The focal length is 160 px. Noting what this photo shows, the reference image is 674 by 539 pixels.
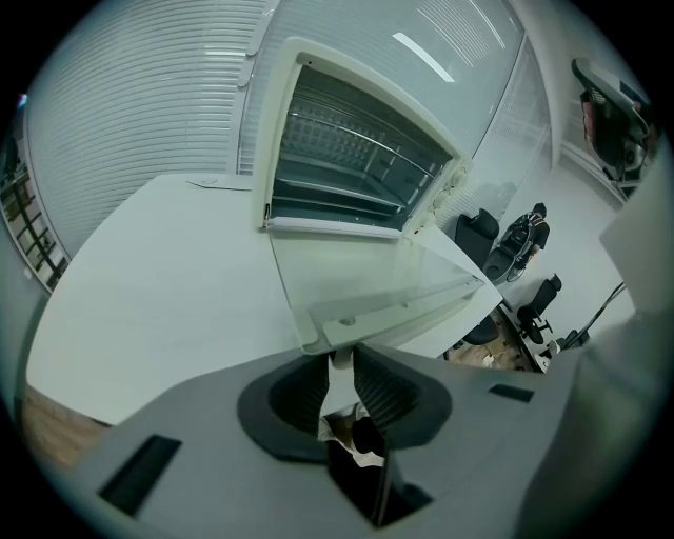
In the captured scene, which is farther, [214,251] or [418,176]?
[418,176]

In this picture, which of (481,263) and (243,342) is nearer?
(243,342)

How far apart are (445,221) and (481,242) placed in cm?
39.6

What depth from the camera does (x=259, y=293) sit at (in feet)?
0.62

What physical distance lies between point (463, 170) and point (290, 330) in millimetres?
441

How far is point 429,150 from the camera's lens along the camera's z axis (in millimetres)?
256

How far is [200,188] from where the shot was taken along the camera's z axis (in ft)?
0.98

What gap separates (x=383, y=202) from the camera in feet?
1.05

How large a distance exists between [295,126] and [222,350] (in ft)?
1.52

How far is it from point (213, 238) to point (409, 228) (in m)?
0.41

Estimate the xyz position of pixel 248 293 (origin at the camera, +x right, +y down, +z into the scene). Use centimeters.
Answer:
(-11.1, 3.2, 18.3)

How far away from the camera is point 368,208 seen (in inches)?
14.18

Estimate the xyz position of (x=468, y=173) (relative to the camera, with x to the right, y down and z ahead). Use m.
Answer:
(0.296, -0.214, 0.264)

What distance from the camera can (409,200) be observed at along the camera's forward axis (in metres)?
0.35

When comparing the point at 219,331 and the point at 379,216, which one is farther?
the point at 379,216

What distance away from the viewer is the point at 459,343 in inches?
42.79

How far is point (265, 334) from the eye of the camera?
15.9 centimetres
